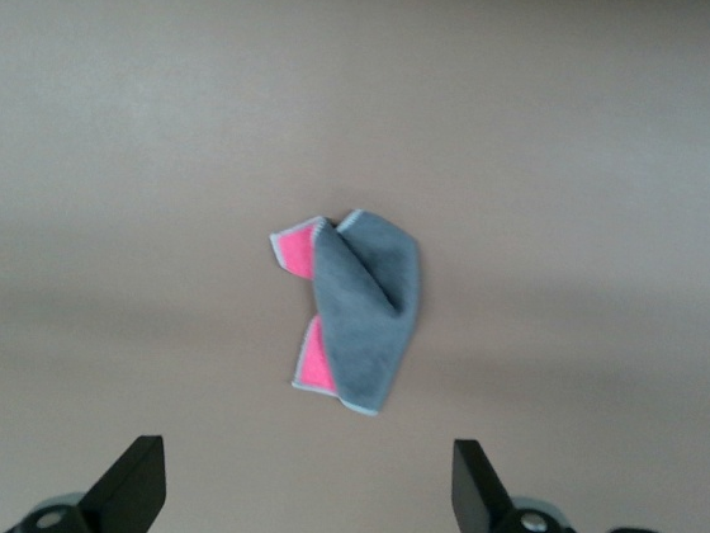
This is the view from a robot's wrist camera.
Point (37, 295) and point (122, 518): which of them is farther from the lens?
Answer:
Point (37, 295)
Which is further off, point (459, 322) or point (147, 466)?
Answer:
Point (459, 322)
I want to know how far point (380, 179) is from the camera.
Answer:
481 mm
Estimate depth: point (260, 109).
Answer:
475 mm
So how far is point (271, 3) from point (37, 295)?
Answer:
390 mm
